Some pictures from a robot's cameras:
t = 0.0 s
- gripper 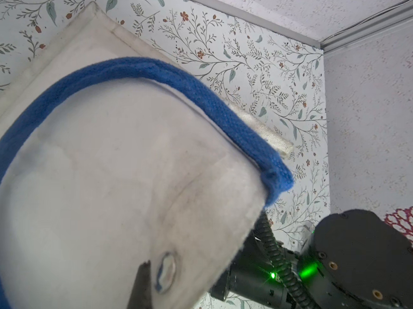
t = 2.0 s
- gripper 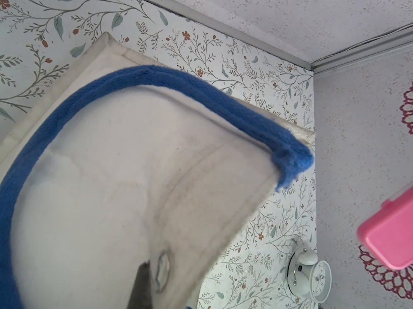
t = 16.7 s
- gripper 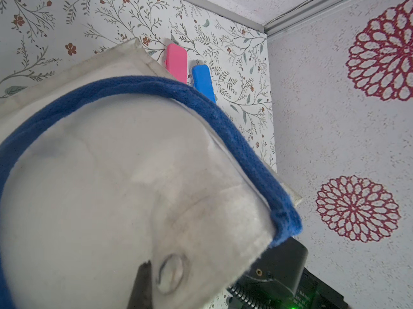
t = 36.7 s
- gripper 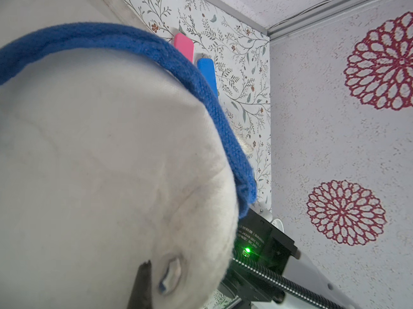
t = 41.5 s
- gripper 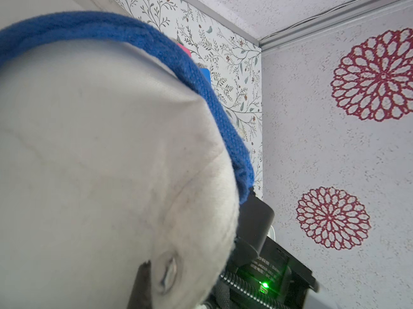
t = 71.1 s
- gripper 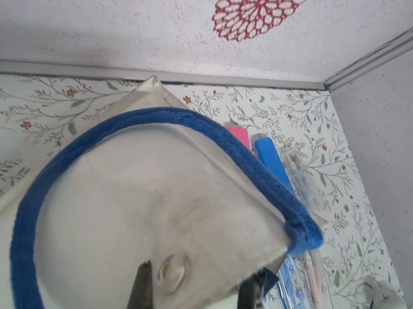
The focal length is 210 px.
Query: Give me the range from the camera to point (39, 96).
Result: 30.6 cm
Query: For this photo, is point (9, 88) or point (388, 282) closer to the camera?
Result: point (9, 88)
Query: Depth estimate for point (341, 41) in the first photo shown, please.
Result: 73.1 cm
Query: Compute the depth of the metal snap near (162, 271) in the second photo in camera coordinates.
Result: 8.2 cm
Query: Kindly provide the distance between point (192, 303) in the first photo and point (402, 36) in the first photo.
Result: 84.3 cm
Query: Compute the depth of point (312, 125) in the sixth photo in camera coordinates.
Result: 64.9 cm
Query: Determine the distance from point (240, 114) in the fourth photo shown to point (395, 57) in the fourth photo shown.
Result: 37.9 cm
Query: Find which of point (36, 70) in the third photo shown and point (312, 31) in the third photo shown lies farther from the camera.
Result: point (312, 31) in the third photo shown
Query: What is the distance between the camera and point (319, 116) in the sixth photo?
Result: 67.6 cm
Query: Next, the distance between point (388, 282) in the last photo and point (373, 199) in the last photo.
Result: 20.4 cm
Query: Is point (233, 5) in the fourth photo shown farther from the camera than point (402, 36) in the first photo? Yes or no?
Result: no
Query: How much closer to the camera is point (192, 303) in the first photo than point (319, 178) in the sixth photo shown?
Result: 52.9 cm
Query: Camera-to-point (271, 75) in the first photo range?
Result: 56.1 cm
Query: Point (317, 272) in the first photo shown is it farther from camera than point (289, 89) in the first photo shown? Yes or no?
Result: no
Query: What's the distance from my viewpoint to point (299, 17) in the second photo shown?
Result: 56.5 cm
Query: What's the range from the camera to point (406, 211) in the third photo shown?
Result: 62.0 cm
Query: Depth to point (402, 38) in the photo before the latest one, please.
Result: 62.4 cm
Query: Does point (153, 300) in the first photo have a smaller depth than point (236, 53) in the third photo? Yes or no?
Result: yes
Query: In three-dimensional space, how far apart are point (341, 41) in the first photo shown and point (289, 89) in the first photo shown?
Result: 27.4 cm
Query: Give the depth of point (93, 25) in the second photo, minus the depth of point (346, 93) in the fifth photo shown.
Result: -38.0 cm
